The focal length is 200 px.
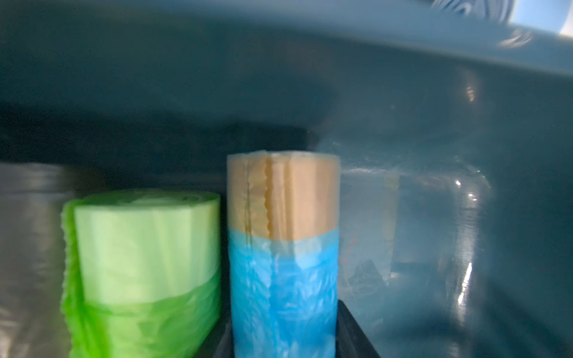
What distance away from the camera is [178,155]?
0.09 meters

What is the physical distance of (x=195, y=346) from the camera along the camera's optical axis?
67 millimetres

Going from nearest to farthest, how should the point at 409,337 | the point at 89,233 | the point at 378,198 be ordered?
the point at 89,233 < the point at 378,198 < the point at 409,337

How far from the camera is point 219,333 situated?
72 mm

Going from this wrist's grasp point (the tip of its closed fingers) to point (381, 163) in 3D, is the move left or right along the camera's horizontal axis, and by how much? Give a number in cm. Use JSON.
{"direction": "right", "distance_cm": 5.4}

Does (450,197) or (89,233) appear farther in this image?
(450,197)

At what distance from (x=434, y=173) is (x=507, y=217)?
0.140ft

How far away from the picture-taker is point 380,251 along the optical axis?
122 millimetres

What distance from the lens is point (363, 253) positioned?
0.12m

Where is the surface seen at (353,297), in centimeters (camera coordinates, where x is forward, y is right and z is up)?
(12.3, 4.3, -6.1)

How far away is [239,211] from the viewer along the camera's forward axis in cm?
6.5

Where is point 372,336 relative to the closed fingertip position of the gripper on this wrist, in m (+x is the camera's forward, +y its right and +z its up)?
(0.035, 0.058, -0.038)

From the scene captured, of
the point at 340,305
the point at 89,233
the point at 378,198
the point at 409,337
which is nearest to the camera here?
the point at 89,233

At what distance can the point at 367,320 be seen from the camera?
127 mm

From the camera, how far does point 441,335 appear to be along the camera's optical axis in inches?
5.60

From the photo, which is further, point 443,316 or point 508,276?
point 443,316

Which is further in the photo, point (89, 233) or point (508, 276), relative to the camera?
point (508, 276)

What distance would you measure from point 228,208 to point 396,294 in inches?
4.84

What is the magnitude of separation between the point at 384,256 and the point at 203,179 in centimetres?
11.2

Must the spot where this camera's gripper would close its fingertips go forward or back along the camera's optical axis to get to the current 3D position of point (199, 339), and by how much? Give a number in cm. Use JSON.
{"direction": "back", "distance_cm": 2.7}

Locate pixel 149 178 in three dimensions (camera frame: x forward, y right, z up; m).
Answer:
(0.091, -0.061, 0.005)

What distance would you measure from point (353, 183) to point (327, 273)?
0.188 ft

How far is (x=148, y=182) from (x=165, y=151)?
1.5cm

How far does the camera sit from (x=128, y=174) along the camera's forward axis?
0.292 ft

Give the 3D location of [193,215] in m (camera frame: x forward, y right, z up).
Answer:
(0.063, -0.028, -0.007)

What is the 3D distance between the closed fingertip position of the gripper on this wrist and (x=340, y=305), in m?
0.03
